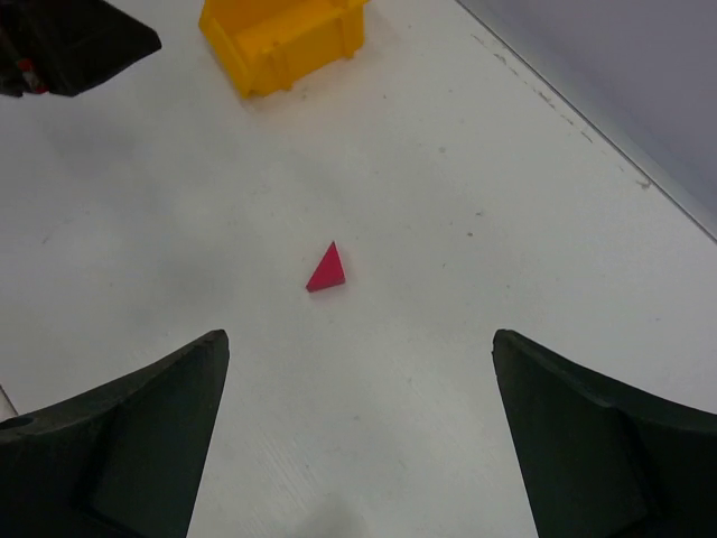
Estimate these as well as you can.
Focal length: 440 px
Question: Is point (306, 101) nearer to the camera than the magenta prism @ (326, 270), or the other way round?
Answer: Looks like the magenta prism @ (326, 270).

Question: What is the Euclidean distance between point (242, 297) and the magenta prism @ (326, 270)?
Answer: Estimated: 97 mm.

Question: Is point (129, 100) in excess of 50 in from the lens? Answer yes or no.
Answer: no

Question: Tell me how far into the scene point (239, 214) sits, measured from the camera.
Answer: It's roughly 490 mm from the lens.

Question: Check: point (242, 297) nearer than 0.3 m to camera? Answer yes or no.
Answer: no

